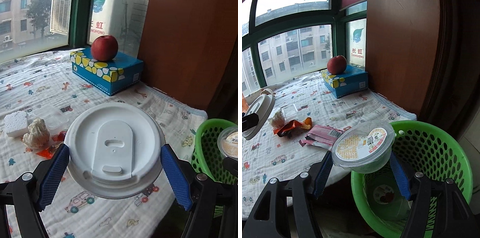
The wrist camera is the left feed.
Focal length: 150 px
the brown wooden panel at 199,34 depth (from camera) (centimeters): 35.2
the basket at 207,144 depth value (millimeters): 380
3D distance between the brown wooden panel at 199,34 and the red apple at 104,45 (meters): 0.287
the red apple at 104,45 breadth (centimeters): 8.7
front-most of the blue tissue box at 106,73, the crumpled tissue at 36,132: crumpled tissue
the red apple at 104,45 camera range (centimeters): 42.7
